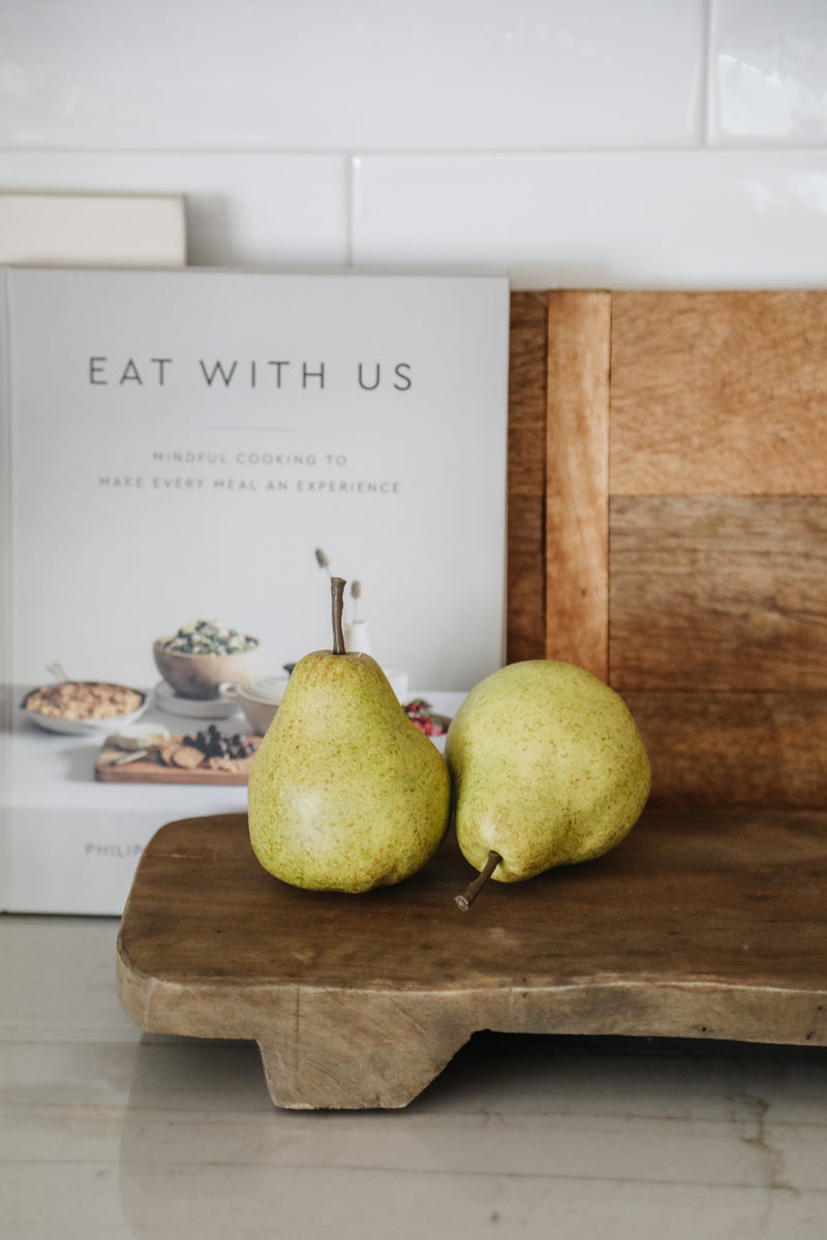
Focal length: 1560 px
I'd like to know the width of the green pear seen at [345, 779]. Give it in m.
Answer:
Best guess: 0.076 metres.
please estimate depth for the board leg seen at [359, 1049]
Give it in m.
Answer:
Roughly 0.556 metres from the viewpoint.
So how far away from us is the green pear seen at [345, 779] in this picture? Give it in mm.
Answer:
Somewhere near 590 millimetres.
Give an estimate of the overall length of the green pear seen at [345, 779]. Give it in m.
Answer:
Looks like 0.119 metres.
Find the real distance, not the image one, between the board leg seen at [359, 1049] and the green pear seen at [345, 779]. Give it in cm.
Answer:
Just about 9.9 centimetres.
